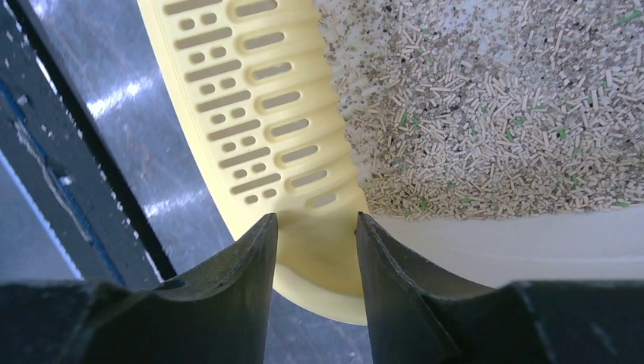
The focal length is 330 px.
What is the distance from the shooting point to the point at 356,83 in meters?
0.206

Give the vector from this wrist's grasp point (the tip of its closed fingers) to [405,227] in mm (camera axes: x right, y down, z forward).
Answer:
(63, 15, 83)

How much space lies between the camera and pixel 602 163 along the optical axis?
181 millimetres

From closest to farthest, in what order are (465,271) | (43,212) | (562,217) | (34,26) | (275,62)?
1. (275,62)
2. (562,217)
3. (465,271)
4. (34,26)
5. (43,212)

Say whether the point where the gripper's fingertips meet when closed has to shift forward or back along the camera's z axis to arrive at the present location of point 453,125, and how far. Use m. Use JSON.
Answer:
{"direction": "forward", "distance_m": 0.049}

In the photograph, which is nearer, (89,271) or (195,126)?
(195,126)

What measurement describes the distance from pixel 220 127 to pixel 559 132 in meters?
0.182

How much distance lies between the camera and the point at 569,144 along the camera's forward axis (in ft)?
0.598

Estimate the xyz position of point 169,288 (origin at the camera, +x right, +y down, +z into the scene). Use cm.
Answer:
(-3.3, 2.3, 7.1)

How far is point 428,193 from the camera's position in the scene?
0.715 ft

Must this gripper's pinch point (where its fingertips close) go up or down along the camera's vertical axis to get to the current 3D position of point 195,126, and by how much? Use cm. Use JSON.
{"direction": "up", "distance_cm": 4.2}

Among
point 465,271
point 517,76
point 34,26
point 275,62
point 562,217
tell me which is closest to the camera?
point 275,62

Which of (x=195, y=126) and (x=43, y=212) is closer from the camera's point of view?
(x=195, y=126)

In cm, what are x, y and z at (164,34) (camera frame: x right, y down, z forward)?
(-6.3, -6.0, 13.1)

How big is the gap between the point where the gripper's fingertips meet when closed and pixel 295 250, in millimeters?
19

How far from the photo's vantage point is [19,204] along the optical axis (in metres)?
0.360

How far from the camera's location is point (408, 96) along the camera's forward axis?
0.655ft

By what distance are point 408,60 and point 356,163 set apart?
73 mm

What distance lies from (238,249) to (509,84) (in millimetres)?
171

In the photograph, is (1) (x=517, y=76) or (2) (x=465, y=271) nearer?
(1) (x=517, y=76)

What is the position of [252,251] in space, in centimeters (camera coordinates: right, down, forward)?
(-2.1, 2.1, 9.9)

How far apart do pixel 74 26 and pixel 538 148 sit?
346 millimetres

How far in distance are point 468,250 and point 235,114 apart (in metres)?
0.178

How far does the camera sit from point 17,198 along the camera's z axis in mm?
357

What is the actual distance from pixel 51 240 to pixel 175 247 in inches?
6.84

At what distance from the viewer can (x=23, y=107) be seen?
1.002ft

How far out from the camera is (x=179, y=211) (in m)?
0.296
